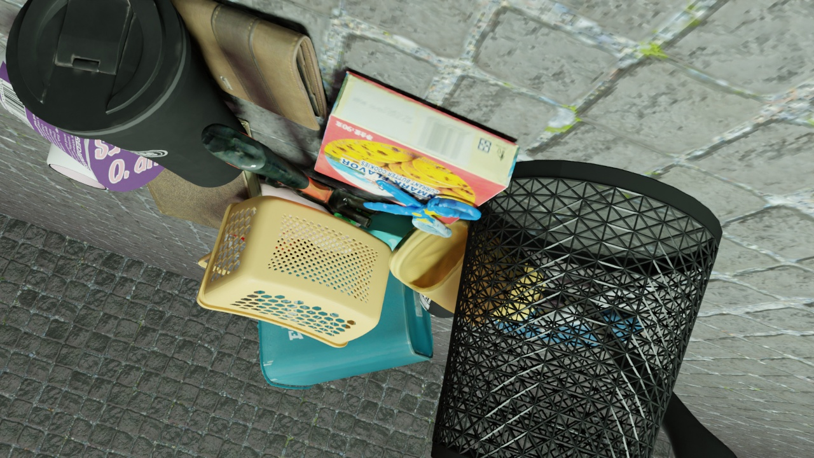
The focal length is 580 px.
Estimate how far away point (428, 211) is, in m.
0.523
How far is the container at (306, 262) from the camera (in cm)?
66.4
